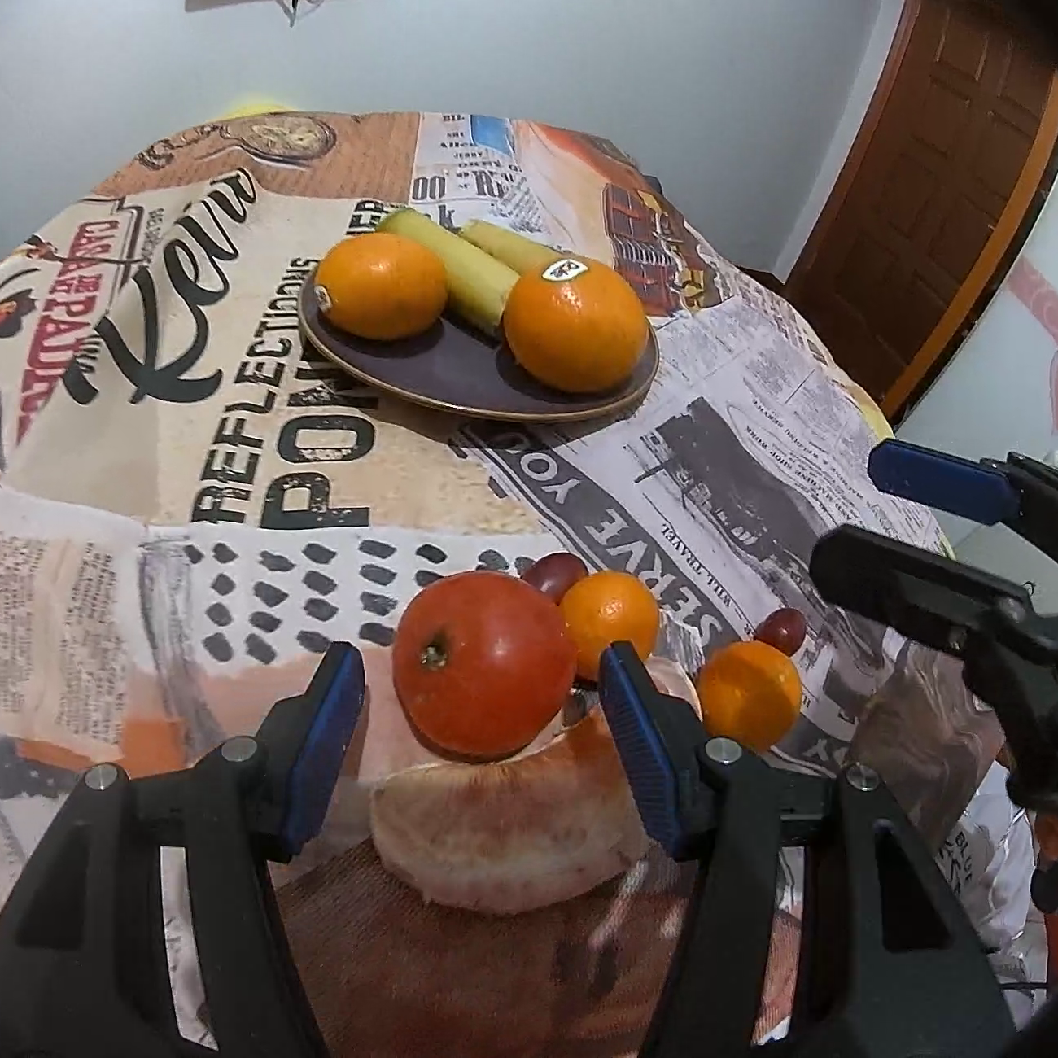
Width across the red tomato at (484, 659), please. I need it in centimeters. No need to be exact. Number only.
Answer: 5
